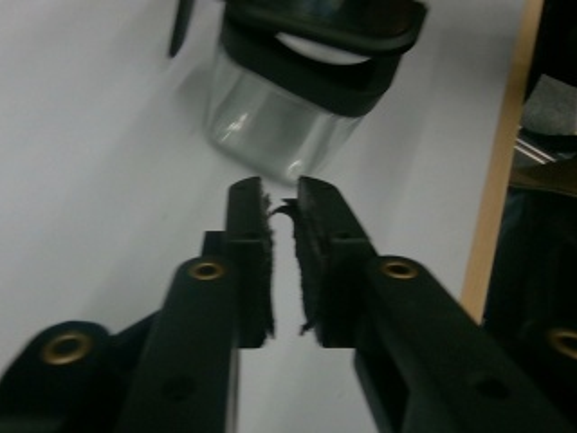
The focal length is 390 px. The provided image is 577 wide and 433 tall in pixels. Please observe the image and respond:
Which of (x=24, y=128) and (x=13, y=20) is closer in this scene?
(x=24, y=128)

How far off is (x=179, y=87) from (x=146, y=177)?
6.5cm

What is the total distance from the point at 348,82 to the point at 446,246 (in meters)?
0.133

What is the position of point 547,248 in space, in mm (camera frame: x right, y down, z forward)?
(223, 27, 360)

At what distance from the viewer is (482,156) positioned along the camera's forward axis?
0.280 meters

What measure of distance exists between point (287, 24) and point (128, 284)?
0.426 feet

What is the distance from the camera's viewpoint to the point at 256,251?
78 millimetres

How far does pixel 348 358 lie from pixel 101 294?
0.397ft

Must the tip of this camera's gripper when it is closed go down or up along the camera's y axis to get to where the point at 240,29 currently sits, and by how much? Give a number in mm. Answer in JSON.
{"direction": "up", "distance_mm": 64}

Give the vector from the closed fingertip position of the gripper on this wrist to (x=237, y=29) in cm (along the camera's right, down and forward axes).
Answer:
(-1.4, -6.4, 3.5)

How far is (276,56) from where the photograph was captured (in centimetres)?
14.4

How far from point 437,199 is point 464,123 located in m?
0.074

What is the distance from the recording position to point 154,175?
203mm

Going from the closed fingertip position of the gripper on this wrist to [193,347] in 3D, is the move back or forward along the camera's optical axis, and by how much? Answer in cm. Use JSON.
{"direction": "back", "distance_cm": 5.4}

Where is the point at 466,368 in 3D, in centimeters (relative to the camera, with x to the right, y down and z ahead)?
(2.3, 2.0, 5.2)

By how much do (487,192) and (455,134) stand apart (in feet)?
0.150

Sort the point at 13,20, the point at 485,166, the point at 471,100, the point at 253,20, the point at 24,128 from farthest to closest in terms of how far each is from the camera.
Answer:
the point at 471,100 → the point at 485,166 → the point at 13,20 → the point at 24,128 → the point at 253,20

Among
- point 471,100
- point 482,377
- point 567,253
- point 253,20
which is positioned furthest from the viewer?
point 567,253

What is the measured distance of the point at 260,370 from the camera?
0.179 m

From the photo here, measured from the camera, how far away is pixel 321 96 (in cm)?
15.1

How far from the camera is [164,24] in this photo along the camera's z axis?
0.246 meters

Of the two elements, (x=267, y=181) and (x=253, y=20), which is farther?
(x=267, y=181)

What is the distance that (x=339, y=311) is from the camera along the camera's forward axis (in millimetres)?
81

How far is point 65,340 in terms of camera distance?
56mm

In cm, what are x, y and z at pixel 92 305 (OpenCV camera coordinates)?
(-8.8, 4.0, 16.8)

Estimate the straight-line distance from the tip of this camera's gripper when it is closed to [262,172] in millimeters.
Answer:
118

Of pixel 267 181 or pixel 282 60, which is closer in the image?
pixel 282 60
